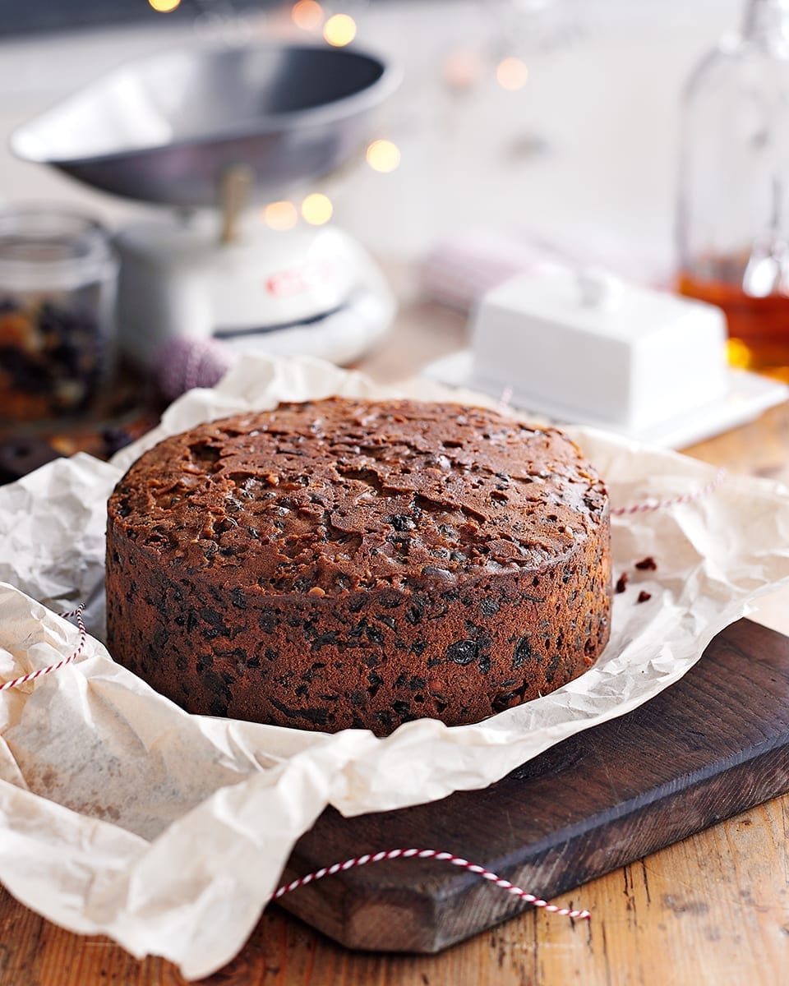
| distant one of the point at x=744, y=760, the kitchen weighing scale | The kitchen weighing scale. |
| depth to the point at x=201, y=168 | 4 ft. |
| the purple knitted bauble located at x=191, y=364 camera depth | 4 ft. |
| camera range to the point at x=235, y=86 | 5 ft. |
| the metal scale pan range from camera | 5 ft. |
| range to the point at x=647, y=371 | 4 ft. |
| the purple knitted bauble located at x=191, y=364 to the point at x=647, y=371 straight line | 1 ft. |
